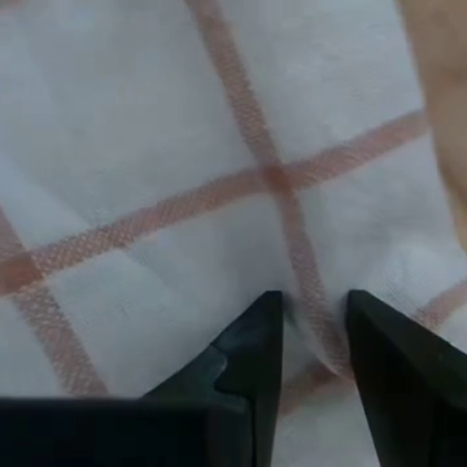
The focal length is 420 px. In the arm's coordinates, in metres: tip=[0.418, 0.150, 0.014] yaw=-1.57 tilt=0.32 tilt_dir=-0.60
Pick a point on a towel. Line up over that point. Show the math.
Towel: at (61, 169)
Spot straight below the gripper: (318, 303)
Offset right in the image ~ -0.062 m
Offset up in the image ~ 0.035 m
Image right, in the arm's axes = (cos(yaw), sin(yaw)) = (cos(-1.57), sin(-1.57)) = (0.001, -1.000)
Image up, in the arm's axes = (-sin(yaw), cos(yaw)) = (1.000, 0.001)
Move = offset right * image right + offset up * image up = -0.062 * (0.001, -1.000) + 0.035 * (1.000, 0.001) = (0.035, 0.062) m
Goal = tip + move = (0.418, 0.150) + (0.035, 0.062) = (0.453, 0.212) m
Distance to move = sqrt(0.035**2 + 0.062**2) = 0.071 m
Already lined up (within 0.02 m)? 0.071 >= 0.02, so no
